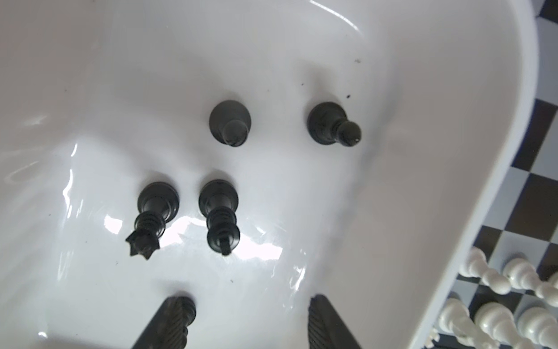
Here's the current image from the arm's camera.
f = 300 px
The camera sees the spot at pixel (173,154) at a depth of 14.3 cm.
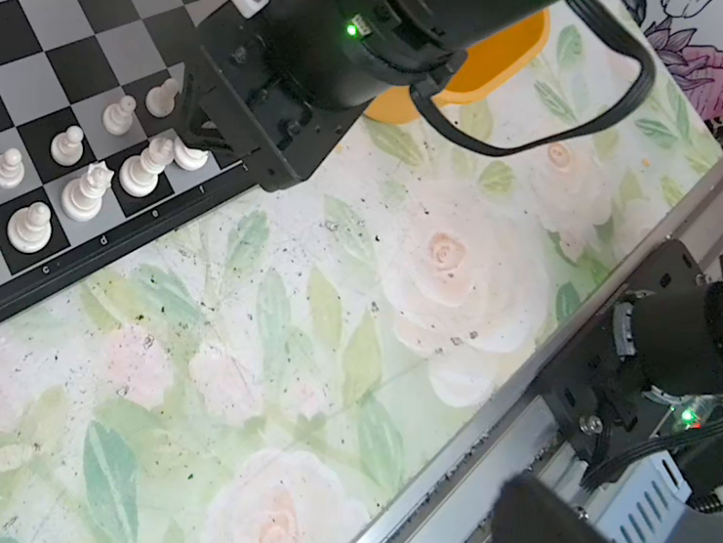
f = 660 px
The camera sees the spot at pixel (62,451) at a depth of 29.7 cm.
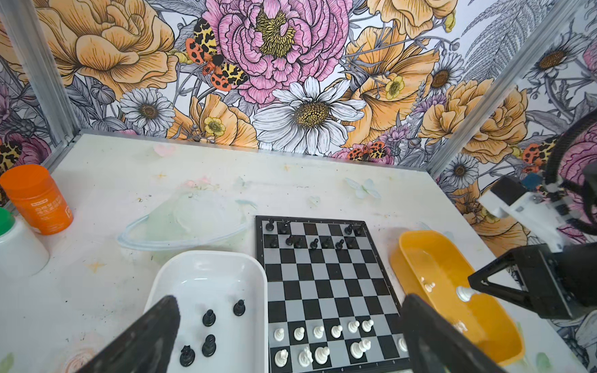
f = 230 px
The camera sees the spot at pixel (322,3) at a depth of 51.1 cm.
